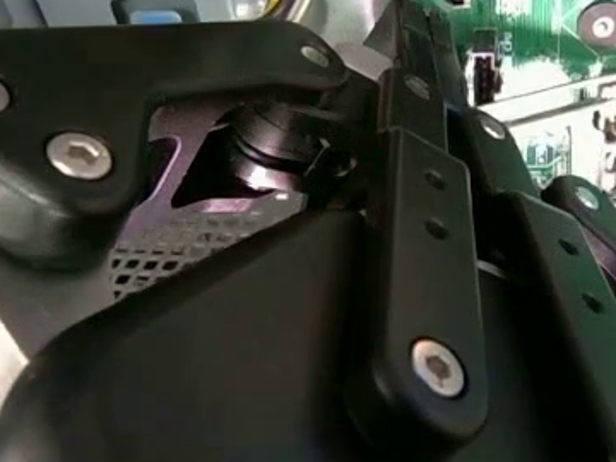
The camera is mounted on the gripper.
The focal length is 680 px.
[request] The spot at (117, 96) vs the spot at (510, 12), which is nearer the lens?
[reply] the spot at (117, 96)
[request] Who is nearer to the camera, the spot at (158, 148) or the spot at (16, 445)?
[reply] the spot at (16, 445)
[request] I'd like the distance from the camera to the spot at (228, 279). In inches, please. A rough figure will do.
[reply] 3 inches
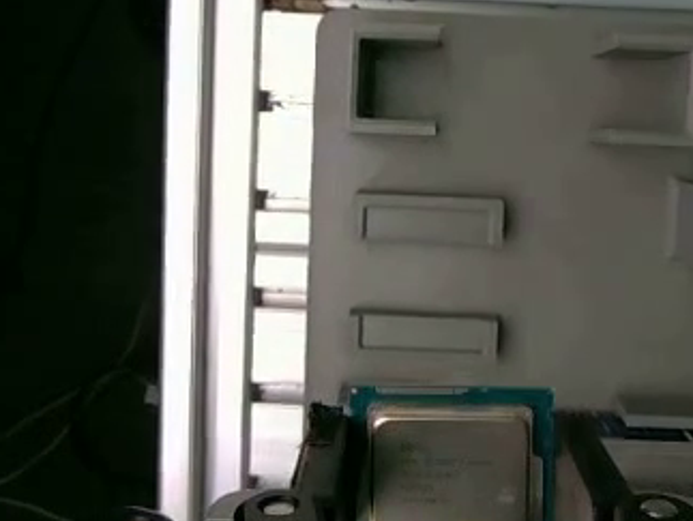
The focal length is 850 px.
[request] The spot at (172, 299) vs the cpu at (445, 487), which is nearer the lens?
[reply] the cpu at (445, 487)
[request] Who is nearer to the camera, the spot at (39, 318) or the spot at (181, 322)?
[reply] the spot at (181, 322)
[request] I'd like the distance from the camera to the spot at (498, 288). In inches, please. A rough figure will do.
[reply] 13 inches
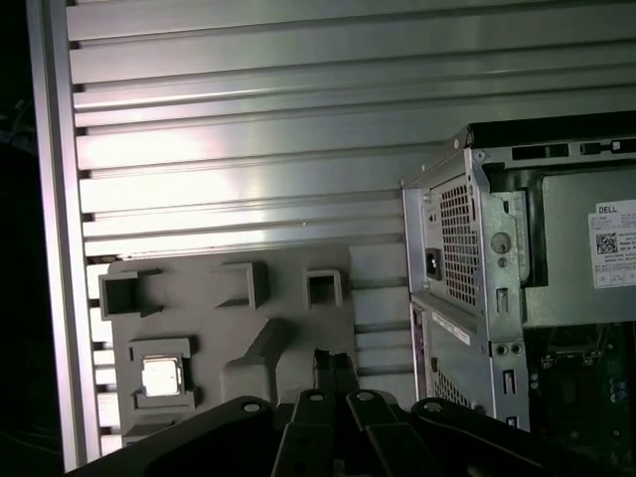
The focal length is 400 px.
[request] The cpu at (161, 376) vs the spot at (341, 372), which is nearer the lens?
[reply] the spot at (341, 372)
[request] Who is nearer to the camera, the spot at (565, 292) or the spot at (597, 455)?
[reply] the spot at (565, 292)
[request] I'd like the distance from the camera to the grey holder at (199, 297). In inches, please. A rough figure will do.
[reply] 14 inches
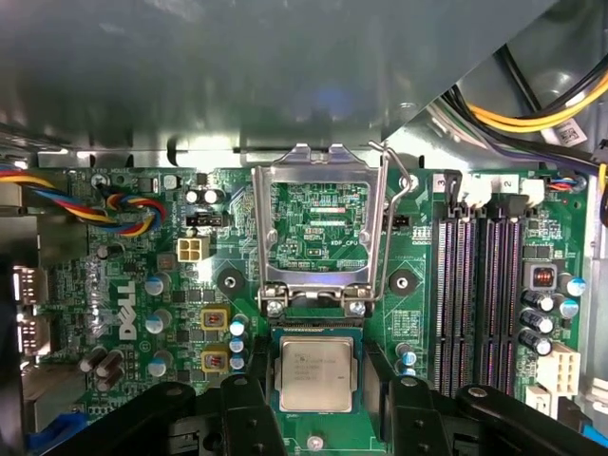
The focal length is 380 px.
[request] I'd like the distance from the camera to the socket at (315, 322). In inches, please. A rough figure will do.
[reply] 6 inches
